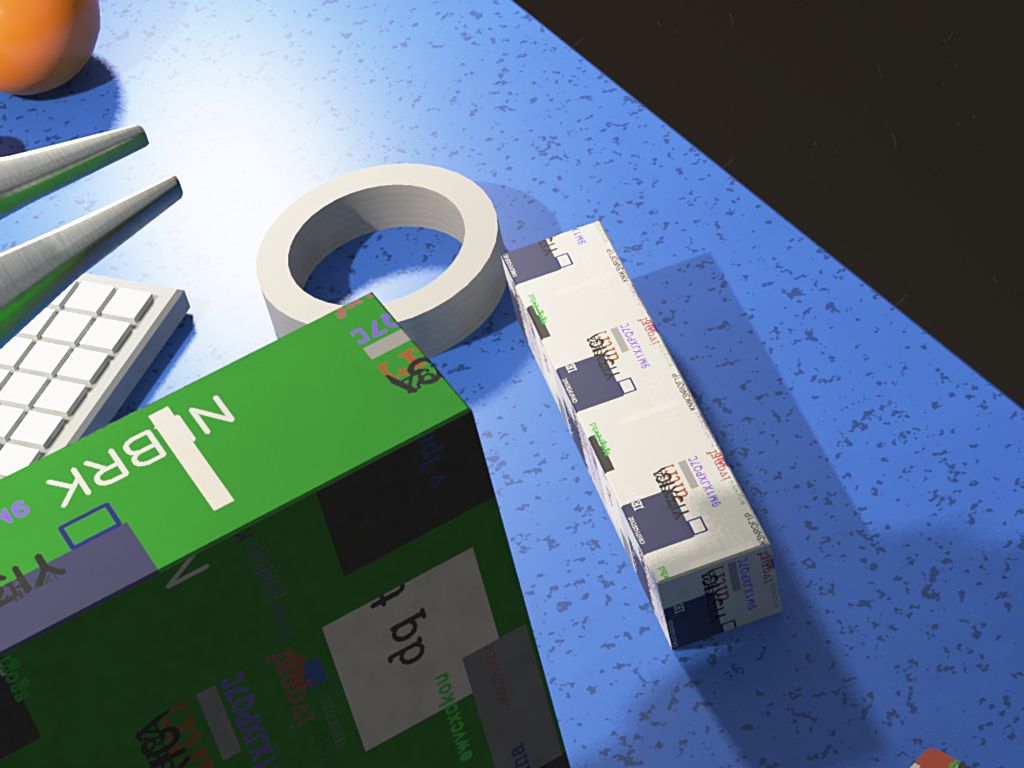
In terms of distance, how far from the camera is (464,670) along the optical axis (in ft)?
2.62

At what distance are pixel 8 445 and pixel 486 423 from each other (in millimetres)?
195

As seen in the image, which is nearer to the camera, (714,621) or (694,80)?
(714,621)

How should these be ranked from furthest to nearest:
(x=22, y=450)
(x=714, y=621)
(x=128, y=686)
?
1. (x=22, y=450)
2. (x=714, y=621)
3. (x=128, y=686)

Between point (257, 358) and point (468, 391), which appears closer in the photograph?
point (257, 358)

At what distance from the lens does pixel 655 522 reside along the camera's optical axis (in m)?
1.01

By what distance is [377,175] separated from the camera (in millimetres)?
1208

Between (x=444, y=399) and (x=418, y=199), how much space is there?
1.519ft

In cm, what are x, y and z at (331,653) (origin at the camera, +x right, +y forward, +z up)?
(-4.9, 77.0, -7.4)

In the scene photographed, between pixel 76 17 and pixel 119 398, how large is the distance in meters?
0.23

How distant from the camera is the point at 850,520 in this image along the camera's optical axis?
1.05 meters

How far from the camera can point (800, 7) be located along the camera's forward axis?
2.45 meters

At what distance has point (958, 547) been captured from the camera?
1.03m

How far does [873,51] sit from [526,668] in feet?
5.40

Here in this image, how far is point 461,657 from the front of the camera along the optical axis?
31.36 inches

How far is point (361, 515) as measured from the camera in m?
0.75

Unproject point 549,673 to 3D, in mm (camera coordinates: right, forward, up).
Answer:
(14, 1020, -105)
